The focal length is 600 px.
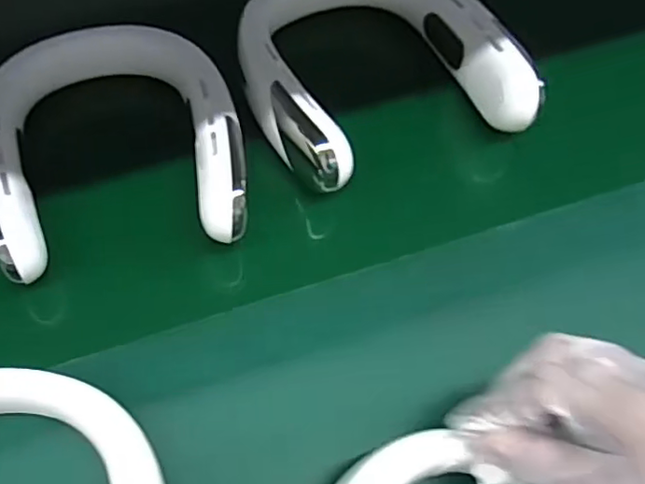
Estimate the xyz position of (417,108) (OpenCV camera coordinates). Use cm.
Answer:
(7.5, -11.5, 56.3)

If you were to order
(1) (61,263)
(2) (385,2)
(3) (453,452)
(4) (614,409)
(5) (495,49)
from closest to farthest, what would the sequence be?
(4) (614,409), (3) (453,452), (1) (61,263), (5) (495,49), (2) (385,2)

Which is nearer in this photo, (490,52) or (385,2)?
(490,52)

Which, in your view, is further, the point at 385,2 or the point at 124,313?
the point at 385,2

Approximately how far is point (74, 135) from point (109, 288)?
0.121m

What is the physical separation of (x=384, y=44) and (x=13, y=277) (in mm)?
368

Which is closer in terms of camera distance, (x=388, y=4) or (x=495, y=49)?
(x=495, y=49)

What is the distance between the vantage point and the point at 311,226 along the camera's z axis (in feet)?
1.560

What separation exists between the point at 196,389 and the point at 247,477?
0.067 metres

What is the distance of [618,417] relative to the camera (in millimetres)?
274

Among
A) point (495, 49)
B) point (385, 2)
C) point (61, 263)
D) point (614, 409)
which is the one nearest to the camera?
point (614, 409)

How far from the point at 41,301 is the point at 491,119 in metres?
0.362

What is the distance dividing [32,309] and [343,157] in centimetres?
24.5

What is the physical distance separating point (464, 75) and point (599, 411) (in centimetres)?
30.4

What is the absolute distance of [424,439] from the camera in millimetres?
318

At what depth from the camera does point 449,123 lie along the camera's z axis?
555 mm

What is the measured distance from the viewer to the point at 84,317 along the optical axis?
0.427m

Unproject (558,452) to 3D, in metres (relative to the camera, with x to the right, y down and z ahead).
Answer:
(0.105, 0.099, 0.303)

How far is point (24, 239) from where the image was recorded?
34.8 centimetres

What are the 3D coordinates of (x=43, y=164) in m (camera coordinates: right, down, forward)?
(-0.211, -0.059, 0.425)

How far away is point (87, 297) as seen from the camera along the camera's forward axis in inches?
16.88

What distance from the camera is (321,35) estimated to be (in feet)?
1.802

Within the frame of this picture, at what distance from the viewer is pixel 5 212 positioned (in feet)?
1.129
